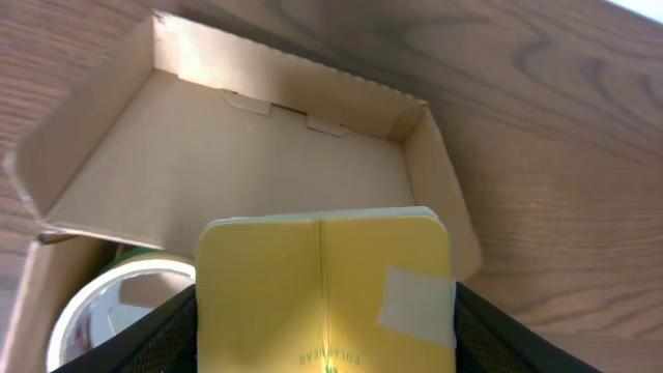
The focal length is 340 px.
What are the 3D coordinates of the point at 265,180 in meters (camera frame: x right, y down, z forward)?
(-0.037, -0.002, 0.198)

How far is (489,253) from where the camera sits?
0.314 metres

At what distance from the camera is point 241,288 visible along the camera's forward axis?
0.260 feet

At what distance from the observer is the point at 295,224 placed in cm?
8.1

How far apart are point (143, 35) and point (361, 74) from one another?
16.0 cm

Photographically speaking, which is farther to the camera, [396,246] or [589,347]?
[589,347]

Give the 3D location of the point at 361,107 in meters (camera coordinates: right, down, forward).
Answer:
(0.024, -0.058, 0.250)

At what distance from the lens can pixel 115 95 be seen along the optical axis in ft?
0.601

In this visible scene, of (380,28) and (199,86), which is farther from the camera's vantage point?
(380,28)

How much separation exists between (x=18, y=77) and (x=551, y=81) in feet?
1.457

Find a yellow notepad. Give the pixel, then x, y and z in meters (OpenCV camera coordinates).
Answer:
(323, 270), at (-0.001, 0.020, 0.080)

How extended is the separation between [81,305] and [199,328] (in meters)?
0.110

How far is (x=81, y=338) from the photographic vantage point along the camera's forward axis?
0.575 ft

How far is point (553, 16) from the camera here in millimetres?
336

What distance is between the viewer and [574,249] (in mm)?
340

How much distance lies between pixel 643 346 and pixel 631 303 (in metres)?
0.051

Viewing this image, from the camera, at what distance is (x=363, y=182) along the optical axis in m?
0.228
